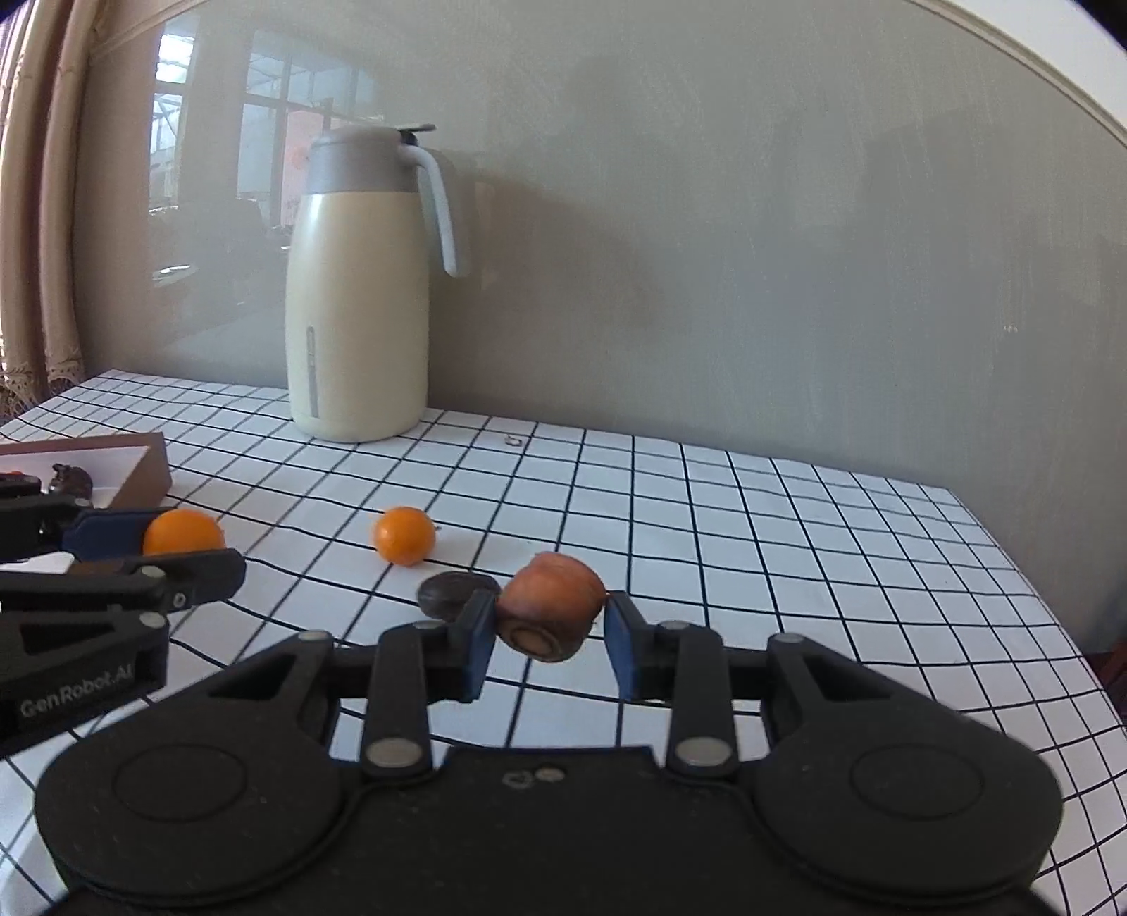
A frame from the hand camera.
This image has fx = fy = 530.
The reddish-brown fruit is approximately 26 mm in width.
